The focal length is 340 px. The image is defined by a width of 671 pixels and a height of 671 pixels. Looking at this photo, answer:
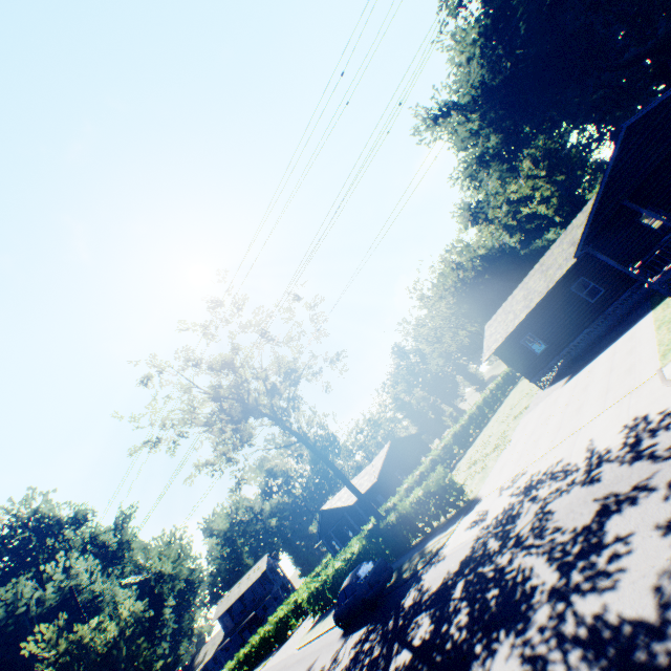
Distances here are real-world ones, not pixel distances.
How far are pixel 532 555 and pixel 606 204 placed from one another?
17.1 metres

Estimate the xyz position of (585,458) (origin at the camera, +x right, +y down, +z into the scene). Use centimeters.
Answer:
(733, 361, 984)

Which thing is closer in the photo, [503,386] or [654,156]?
[654,156]

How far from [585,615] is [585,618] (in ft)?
0.13

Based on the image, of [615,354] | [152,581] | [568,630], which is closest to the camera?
[568,630]

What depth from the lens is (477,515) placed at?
46.2ft

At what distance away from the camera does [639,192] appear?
63.9 ft

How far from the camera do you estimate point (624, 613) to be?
190 inches

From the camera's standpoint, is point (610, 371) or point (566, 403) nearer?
point (610, 371)

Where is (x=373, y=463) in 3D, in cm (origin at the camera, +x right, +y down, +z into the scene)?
(509, 1708, 4462)

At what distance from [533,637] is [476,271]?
2069 inches

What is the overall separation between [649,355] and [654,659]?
11.8 metres

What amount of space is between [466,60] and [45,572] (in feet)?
224

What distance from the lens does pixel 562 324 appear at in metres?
23.6

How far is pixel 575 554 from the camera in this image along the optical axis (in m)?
6.80

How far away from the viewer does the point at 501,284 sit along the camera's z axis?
4981 cm

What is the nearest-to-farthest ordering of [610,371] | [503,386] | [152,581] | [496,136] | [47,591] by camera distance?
[610,371] < [47,591] < [152,581] < [496,136] < [503,386]

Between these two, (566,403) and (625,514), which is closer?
(625,514)

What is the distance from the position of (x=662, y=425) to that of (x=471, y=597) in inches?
254

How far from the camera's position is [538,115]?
38219 millimetres

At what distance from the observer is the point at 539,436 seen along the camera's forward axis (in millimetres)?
16062

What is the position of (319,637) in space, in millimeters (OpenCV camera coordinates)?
(-1057, 19679, 21828)

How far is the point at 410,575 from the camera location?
49.8 ft
